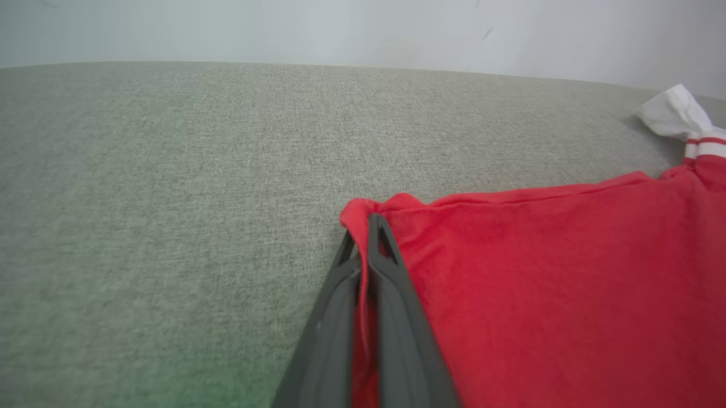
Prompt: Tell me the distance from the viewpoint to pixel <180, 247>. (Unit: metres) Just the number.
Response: 0.102

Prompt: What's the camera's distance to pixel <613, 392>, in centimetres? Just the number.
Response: 8.0

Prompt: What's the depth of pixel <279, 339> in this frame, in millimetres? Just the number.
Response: 86

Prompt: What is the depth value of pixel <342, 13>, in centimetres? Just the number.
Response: 36.0

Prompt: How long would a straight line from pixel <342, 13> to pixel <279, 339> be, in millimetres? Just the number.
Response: 395

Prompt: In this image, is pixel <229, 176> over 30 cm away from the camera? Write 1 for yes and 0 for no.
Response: 0

